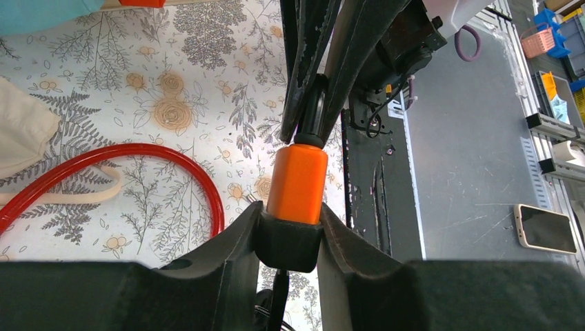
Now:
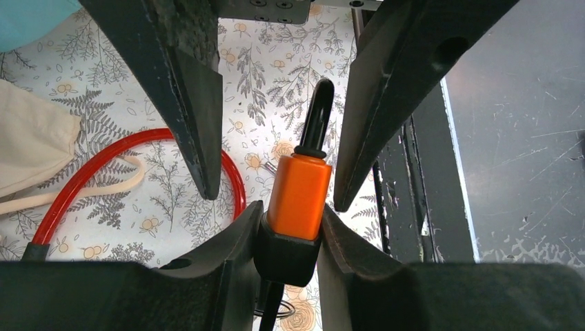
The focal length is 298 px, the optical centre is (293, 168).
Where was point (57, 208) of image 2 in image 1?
[9, 212]
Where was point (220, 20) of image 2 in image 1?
[221, 54]
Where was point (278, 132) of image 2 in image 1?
[263, 166]
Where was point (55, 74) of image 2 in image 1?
[41, 69]
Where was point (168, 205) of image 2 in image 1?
[140, 224]
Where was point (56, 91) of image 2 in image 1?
[37, 86]
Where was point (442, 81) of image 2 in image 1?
[408, 144]
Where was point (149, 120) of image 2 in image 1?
[135, 133]
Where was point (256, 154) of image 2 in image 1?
[240, 184]
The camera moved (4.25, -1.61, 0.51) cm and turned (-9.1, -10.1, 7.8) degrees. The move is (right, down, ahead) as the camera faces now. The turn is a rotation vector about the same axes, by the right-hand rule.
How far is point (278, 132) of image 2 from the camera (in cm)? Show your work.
Same point in image 1: (263, 166)
Lens distortion: small
With the camera's turn undone = (263, 166) rotated by (9.1, 10.1, -7.8) degrees = (312, 119)
Disparity in x = 312 - 278 = 34 px
Pixels from centre = 312 - 293 = 19 px
Depth = (focal length × move right - pixels from centre × move ahead) / disparity = (298 × 4.25 - 19 × 0.51) / 34 = (1266.5 - 9.69) / 34 = 1256.81 / 34 = 37.0 cm
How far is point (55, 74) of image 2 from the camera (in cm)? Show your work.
Same point in image 1: (41, 69)
Lens distortion: small
With the camera's turn undone = (41, 69) rotated by (9.1, 10.1, -7.8) degrees = (97, 60)
Disparity in x = 97 - 55 = 42 px
Pixels from centre = 97 - 293 = -196 px
Depth = (focal length × move right - pixels from centre × move ahead) / disparity = (298 × 4.25 - (-196) × 0.51) / 42 = (1266.5 - (-99.96)) / 42 = 1366.46 / 42 = 32.5 cm
